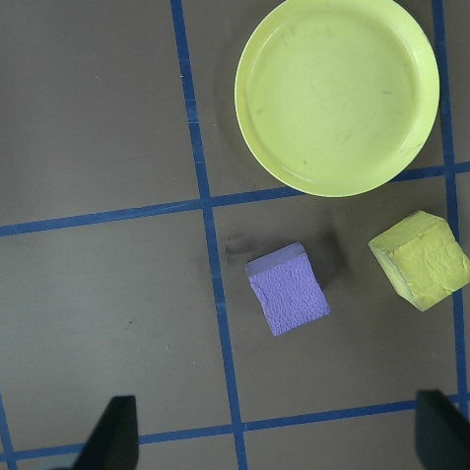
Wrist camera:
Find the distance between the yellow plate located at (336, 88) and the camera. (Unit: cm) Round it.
42
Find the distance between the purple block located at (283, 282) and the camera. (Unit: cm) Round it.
39
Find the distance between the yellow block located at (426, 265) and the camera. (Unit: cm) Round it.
39
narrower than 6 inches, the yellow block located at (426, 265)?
yes
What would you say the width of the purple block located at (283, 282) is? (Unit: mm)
52
